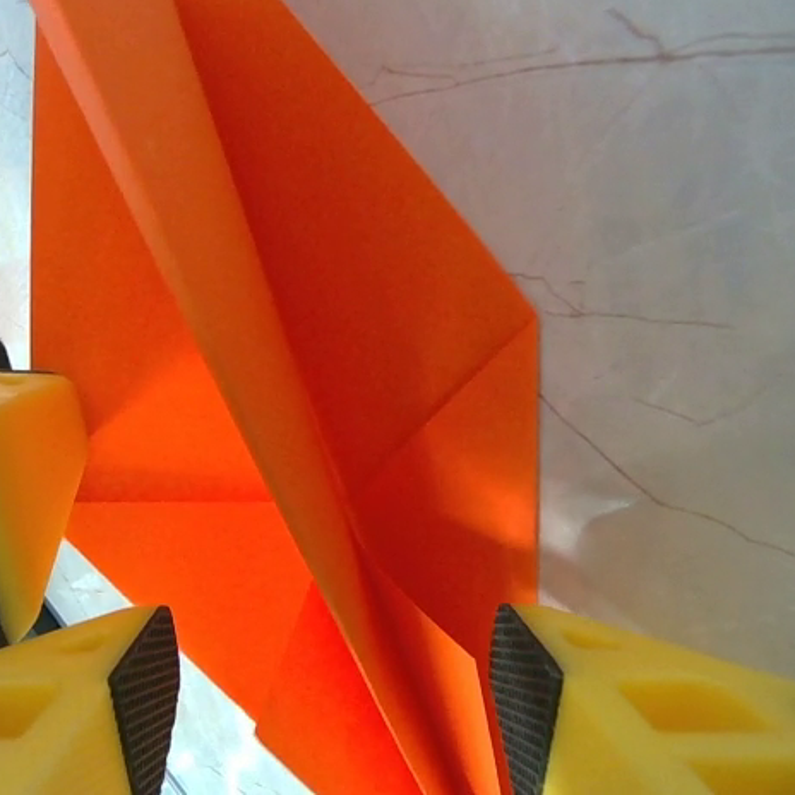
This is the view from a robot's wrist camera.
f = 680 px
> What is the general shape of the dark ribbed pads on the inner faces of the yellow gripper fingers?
Narrow, flat-faced strips
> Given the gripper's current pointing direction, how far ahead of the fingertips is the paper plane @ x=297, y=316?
1.3 in
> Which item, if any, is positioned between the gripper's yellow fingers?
An orange piece of paper
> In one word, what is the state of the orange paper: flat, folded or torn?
Folded
